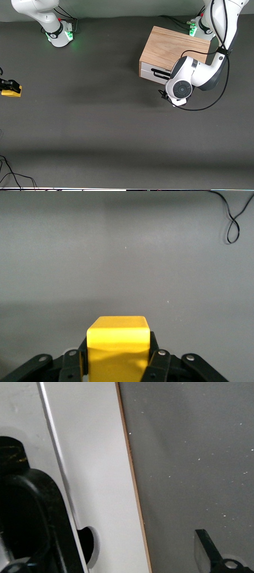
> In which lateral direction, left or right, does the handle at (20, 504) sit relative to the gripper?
left
